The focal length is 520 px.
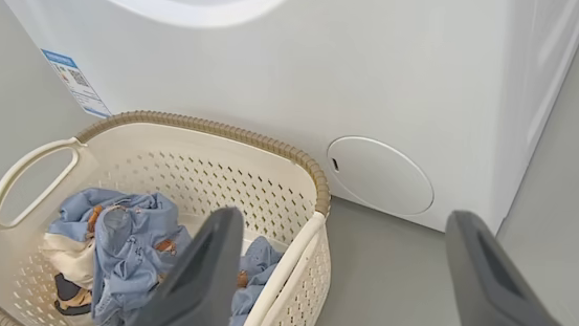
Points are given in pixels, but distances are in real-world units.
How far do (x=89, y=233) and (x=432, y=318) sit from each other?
315mm

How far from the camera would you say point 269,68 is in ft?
1.413

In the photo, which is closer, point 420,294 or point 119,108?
point 420,294

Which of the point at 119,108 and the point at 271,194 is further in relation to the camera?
the point at 119,108

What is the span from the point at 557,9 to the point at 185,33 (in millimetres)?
307

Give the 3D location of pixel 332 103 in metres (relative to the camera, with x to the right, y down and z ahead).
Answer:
(0.035, -0.048, 0.420)

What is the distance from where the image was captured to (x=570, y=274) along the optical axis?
0.437 m

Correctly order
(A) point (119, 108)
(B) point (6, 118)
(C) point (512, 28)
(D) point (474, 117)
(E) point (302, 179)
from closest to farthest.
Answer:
(C) point (512, 28)
(D) point (474, 117)
(E) point (302, 179)
(A) point (119, 108)
(B) point (6, 118)

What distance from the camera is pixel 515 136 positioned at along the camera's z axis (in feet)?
1.266

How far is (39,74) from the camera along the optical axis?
87.3cm

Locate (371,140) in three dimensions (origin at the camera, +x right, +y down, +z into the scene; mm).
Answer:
(68, -18, 427)

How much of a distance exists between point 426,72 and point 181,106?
0.309m

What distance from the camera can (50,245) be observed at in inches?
19.12

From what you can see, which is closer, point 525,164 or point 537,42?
point 537,42

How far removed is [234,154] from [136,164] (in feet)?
0.393

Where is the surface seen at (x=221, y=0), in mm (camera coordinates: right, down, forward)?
(-55, -133, 427)

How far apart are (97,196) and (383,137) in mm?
281

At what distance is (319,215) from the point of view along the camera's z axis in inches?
14.90

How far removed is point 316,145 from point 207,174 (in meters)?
0.123

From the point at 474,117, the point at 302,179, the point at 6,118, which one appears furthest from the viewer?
the point at 6,118

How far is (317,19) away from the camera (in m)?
0.358

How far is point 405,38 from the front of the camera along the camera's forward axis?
327 millimetres

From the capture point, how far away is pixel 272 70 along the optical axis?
1.415 ft
